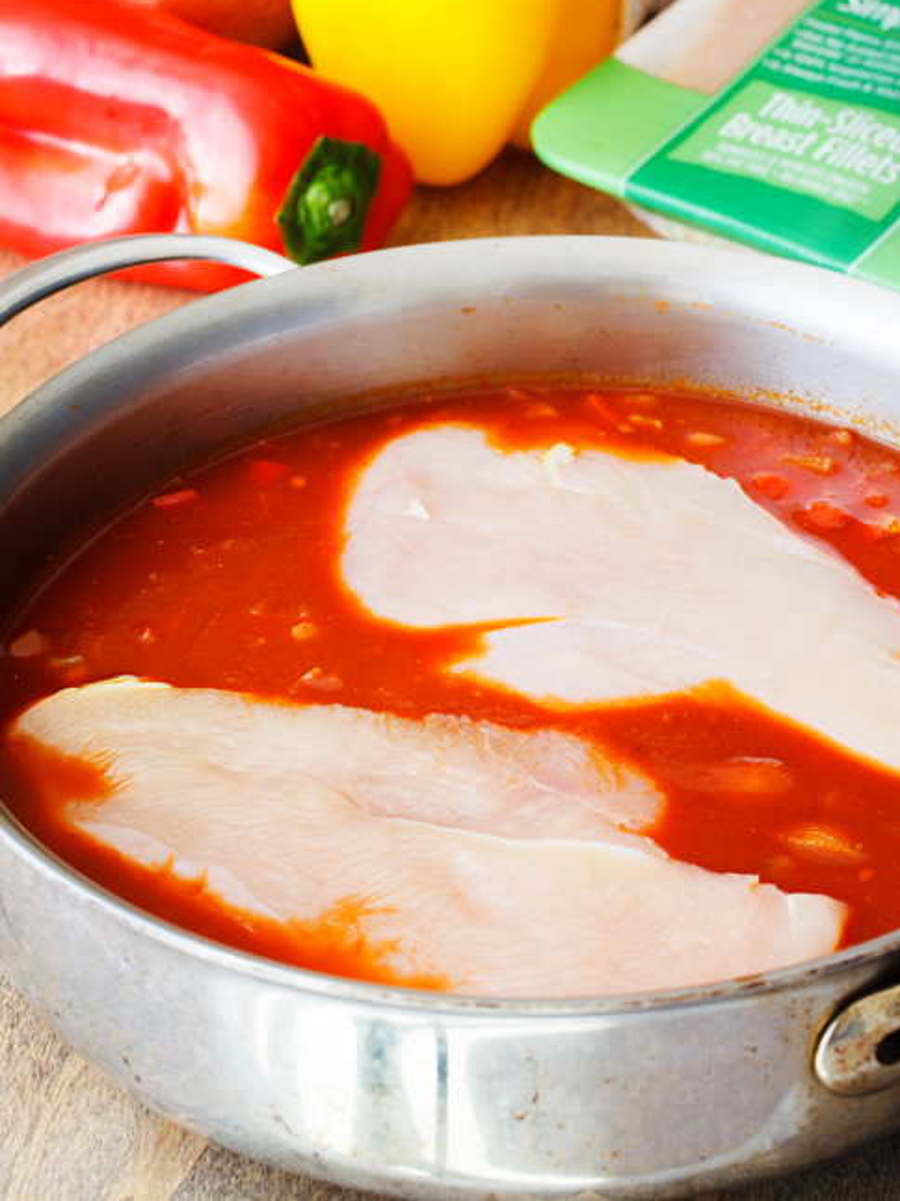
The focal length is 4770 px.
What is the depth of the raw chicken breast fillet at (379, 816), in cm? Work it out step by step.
Edges: (68, 805), (847, 910)
Real size ≈ 17.5 cm
Apparent size = √((847 − 68)² + (910 − 805)²) = 786 px
Distance = focal length × real size / apparent size = 4770 × 17.5 / 786 = 106.2 cm
